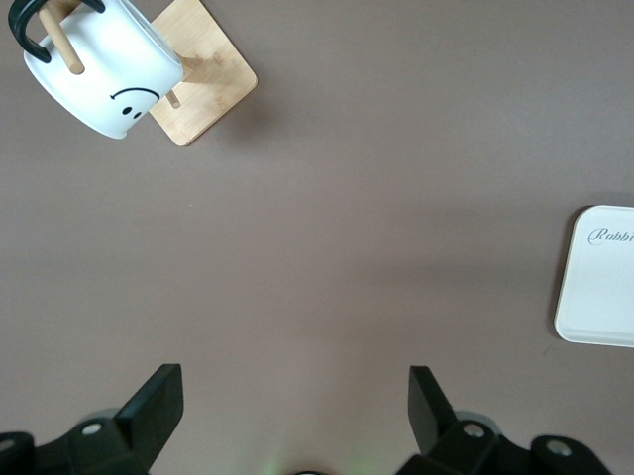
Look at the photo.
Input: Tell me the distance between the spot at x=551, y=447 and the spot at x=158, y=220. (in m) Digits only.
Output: 0.619
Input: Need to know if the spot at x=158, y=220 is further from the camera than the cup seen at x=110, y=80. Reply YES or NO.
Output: YES
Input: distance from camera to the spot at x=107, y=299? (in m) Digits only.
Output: 0.650
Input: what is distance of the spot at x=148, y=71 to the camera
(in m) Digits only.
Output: 0.312
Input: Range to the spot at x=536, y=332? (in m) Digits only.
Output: 0.618
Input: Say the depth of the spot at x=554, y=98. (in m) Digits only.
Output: 0.549
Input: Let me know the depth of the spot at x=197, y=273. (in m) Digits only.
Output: 0.633
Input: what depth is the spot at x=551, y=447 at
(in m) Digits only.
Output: 0.096
